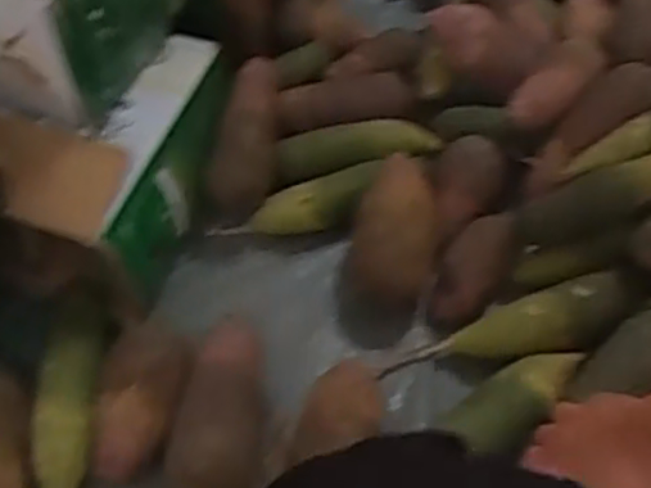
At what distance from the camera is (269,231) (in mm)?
874

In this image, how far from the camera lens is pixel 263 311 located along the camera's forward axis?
819mm

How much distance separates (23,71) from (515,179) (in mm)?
498

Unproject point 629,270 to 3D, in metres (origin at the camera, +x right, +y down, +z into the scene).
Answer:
(0.279, 0.024, 0.773)

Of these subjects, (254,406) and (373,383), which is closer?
(254,406)

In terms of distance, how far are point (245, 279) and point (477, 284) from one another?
9.11 inches

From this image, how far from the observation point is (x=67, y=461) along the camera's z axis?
2.199 feet

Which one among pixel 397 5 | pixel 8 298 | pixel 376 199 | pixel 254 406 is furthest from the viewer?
pixel 397 5

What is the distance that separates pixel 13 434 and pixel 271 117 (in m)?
0.420

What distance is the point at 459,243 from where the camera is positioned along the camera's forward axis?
81.1 centimetres

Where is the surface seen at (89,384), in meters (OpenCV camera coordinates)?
(-0.213, 0.127, 0.736)

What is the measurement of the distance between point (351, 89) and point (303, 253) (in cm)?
21.8

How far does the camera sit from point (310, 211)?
2.828 feet

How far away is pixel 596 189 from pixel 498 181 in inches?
4.14

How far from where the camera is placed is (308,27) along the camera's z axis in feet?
3.315

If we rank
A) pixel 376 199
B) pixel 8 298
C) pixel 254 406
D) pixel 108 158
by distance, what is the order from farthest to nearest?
pixel 8 298 > pixel 376 199 > pixel 108 158 > pixel 254 406

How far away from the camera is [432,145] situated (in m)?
0.937

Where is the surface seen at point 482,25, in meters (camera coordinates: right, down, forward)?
(0.171, -0.240, 0.916)

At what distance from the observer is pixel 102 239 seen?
715 mm

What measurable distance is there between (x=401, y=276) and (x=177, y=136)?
0.256 m

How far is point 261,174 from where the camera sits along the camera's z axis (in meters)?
0.888
